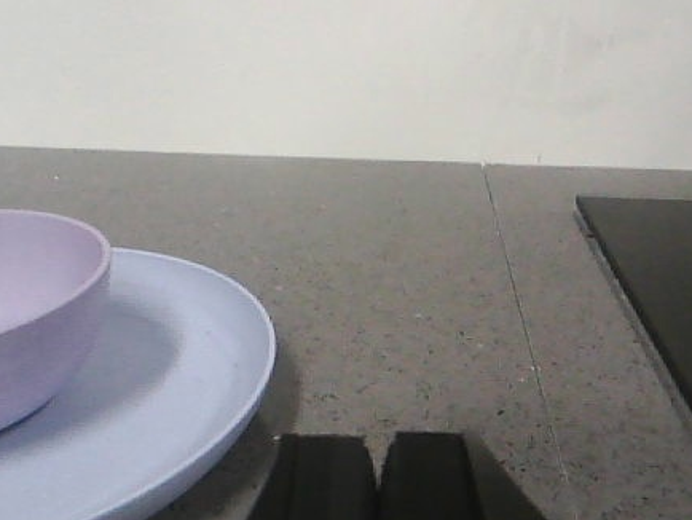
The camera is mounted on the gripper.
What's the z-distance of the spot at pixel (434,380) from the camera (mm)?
~345 millimetres

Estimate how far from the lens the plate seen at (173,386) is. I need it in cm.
~32.6 centimetres

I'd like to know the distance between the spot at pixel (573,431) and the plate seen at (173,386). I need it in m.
~0.163 metres

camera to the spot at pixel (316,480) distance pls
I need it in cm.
~9.9 centimetres

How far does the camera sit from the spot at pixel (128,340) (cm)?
~35.4 centimetres

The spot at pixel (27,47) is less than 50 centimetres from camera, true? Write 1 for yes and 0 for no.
0

